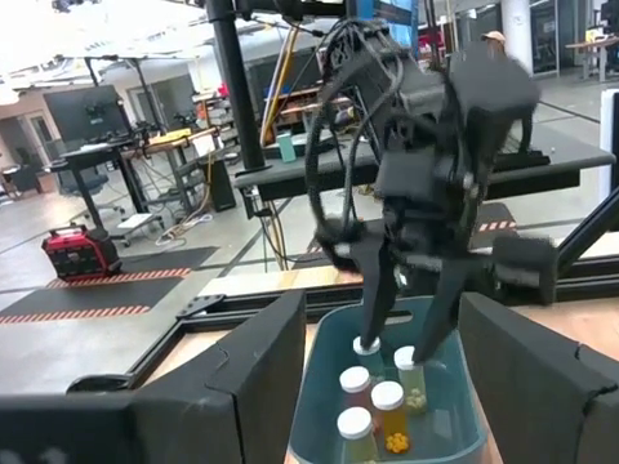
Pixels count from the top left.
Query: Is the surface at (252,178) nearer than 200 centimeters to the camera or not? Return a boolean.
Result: true
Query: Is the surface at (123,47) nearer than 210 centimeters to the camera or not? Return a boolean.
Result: false
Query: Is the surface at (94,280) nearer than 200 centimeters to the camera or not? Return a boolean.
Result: false
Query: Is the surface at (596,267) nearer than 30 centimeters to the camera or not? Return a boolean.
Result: false
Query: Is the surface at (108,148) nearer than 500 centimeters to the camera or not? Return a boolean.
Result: true
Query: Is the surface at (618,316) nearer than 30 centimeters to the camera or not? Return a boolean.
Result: false
